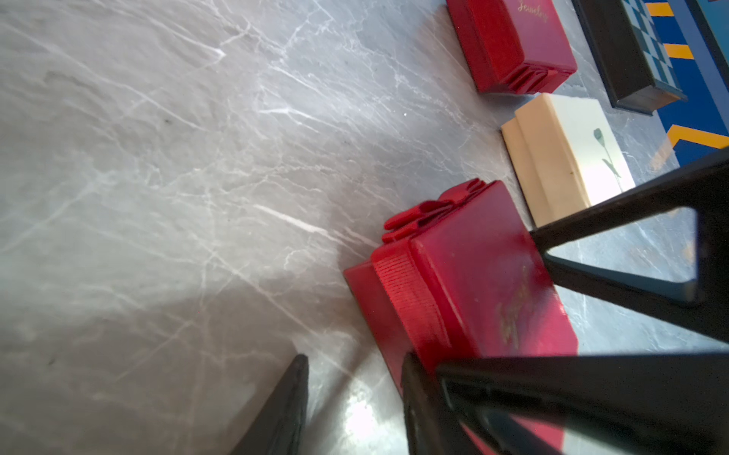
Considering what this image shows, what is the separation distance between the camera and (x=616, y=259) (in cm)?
24.1

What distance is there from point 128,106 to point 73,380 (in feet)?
0.276

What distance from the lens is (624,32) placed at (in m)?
0.320

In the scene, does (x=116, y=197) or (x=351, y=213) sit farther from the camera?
(x=351, y=213)

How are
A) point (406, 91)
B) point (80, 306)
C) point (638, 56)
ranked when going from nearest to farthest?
point (80, 306) < point (406, 91) < point (638, 56)

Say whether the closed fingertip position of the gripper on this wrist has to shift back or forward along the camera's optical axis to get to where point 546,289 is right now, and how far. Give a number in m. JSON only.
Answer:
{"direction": "forward", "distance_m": 0.022}

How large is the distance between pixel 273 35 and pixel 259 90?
3.2 centimetres

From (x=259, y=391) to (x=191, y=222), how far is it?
0.205 ft

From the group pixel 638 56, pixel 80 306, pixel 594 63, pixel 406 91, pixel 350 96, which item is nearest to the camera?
pixel 80 306

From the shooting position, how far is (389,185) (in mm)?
139

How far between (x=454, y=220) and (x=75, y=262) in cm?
12.1

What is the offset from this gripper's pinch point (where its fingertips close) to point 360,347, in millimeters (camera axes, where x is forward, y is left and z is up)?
(16, -2, -1)

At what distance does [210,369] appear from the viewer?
0.284ft

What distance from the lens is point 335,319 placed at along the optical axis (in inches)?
4.31

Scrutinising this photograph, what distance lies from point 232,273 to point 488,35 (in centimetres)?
21.6

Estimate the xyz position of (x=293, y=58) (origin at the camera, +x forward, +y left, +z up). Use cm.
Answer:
(12.9, 3.2, 7.8)

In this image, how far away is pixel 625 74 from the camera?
322 millimetres

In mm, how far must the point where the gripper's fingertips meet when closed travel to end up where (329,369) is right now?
15

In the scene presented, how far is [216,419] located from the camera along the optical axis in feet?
0.277

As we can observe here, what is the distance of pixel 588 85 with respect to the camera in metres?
0.314

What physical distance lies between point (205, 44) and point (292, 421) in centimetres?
13.8

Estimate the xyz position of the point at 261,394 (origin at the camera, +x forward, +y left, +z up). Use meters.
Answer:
(0.092, 0.034, -0.058)

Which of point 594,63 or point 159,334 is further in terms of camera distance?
point 594,63

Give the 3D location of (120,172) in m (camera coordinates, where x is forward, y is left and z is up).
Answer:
(0.087, 0.081, 0.016)

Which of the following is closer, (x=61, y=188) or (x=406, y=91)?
(x=61, y=188)

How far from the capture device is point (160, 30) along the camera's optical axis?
103 mm

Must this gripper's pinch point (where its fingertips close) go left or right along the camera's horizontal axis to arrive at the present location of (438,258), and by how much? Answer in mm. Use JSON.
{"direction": "right", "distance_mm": 25}
